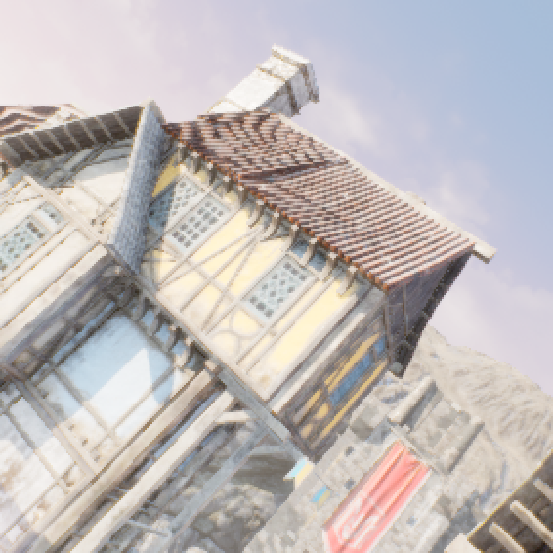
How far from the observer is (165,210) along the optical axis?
45.4 feet

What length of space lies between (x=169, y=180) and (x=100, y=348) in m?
3.97

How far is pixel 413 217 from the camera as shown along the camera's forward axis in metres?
14.5

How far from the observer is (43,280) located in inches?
510

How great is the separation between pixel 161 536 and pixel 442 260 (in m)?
8.32

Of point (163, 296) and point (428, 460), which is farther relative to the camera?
point (428, 460)

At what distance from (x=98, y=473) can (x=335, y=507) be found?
34.8 metres

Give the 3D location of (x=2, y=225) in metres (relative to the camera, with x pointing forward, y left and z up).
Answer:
(14.10, 6.06, 1.20)

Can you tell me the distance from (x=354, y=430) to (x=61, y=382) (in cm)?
3495

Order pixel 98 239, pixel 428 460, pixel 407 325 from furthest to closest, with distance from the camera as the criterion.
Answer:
pixel 428 460 → pixel 407 325 → pixel 98 239

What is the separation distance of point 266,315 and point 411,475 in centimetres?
3571

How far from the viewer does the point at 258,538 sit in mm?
43610

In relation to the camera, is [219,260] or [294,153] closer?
[219,260]

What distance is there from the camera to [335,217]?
13.4 m

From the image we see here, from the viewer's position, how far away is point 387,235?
13.5 meters

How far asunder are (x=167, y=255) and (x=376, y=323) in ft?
15.0

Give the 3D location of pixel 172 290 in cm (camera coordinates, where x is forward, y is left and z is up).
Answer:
(1284, 207, -22)

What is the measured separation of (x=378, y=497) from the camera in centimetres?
4366

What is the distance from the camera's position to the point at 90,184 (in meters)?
14.4

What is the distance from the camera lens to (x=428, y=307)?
14911 mm

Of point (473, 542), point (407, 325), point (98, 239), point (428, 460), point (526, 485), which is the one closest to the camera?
point (526, 485)

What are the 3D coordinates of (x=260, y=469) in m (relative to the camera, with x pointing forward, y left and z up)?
(46.47, 1.01, -13.71)

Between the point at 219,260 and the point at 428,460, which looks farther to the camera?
the point at 428,460
